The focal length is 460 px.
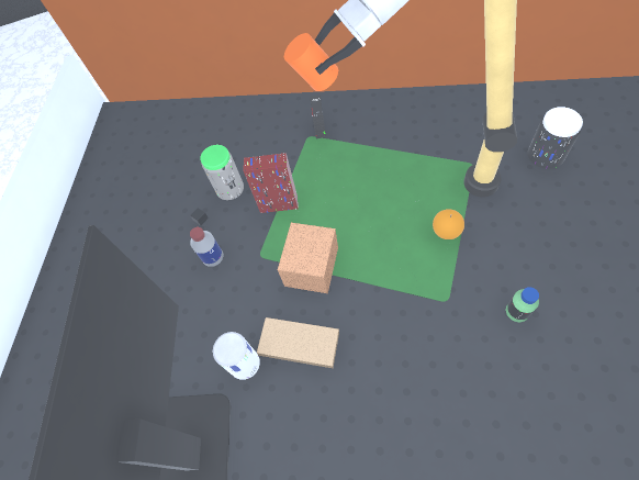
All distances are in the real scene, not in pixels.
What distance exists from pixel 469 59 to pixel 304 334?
2.919 feet

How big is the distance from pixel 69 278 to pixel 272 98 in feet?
2.401

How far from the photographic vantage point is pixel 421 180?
1.148 metres

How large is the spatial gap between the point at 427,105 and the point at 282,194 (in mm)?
501

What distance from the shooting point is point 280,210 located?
1.146 m

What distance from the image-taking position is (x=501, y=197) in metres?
1.104

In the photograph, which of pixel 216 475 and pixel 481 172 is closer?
pixel 216 475

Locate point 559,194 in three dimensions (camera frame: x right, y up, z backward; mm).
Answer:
(568, 107, -1090)

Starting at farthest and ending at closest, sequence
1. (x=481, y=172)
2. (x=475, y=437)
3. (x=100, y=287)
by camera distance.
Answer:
(x=481, y=172), (x=475, y=437), (x=100, y=287)

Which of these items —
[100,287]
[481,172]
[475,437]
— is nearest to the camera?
[100,287]

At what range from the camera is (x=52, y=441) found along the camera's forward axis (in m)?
0.517

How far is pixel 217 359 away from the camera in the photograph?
0.860m

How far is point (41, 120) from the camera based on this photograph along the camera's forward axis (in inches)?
45.56

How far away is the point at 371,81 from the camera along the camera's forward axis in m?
1.363

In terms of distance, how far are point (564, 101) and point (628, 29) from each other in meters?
0.226

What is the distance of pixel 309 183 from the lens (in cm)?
118.0

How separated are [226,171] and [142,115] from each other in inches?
18.41

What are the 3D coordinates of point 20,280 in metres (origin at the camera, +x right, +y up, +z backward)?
(-0.704, -0.095, -1.076)

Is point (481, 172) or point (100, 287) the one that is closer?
point (100, 287)

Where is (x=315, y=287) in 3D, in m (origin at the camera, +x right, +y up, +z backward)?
(-0.009, -0.103, -1.010)

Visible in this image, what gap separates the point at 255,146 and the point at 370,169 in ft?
1.076

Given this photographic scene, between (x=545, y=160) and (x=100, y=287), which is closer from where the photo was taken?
(x=100, y=287)

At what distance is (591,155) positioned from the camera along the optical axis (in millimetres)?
1133
